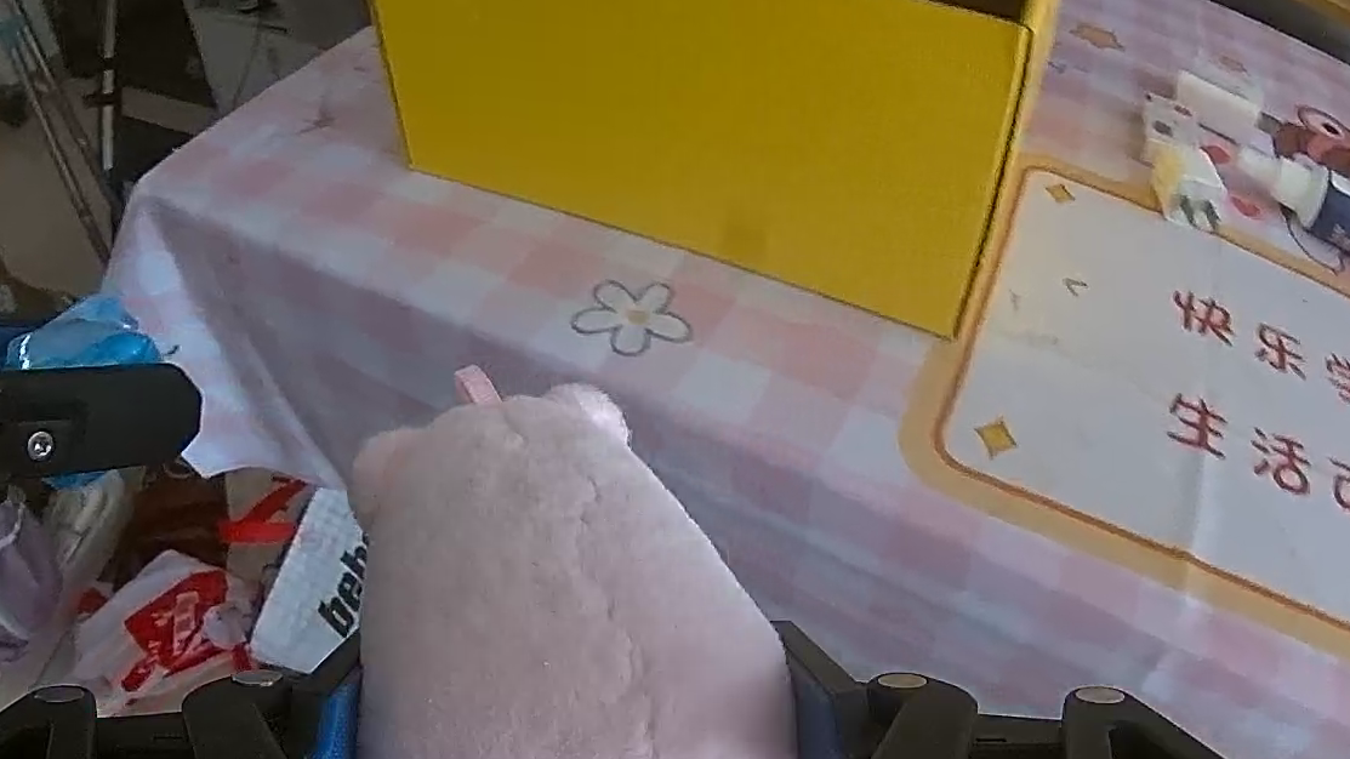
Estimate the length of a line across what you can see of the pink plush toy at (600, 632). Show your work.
True size ≈ 5.4 cm
Opposite edges: (363, 638), (774, 628)
Size in pixels = √((774 - 363)² + (638 - 628)²) = 411 px
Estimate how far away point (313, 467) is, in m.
0.529
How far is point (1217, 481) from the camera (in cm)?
24.3
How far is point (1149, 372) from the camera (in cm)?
27.6
